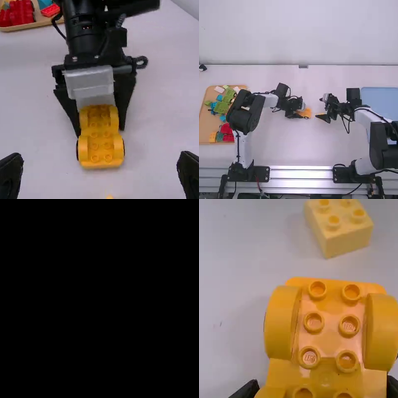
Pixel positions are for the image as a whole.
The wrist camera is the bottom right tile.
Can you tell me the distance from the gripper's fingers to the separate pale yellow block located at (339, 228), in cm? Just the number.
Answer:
9.1
